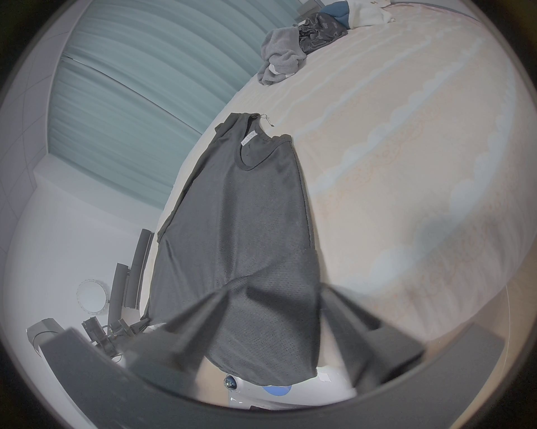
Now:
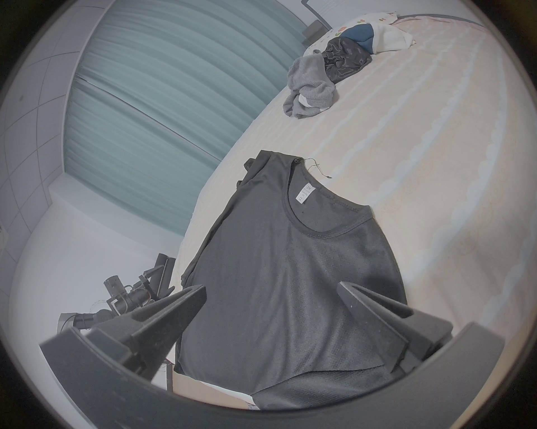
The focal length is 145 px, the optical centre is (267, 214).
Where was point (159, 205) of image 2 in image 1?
[142, 180]
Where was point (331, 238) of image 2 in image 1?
[260, 168]
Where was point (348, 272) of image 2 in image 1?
[266, 191]
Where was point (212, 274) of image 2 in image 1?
[179, 227]
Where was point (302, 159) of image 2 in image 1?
[258, 115]
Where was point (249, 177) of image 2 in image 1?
[217, 137]
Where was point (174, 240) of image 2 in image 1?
[157, 214]
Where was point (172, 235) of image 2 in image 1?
[155, 209]
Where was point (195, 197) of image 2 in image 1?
[178, 170]
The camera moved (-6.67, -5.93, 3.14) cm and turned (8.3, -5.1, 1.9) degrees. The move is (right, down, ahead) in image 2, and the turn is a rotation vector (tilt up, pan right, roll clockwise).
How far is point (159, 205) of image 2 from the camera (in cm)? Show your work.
In image 1: (142, 180)
Lens distortion: too large to triangulate
Depth ≈ 187.8 cm
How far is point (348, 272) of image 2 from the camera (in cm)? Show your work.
In image 1: (266, 191)
Lens distortion: too large to triangulate
Depth ≈ 12.6 cm
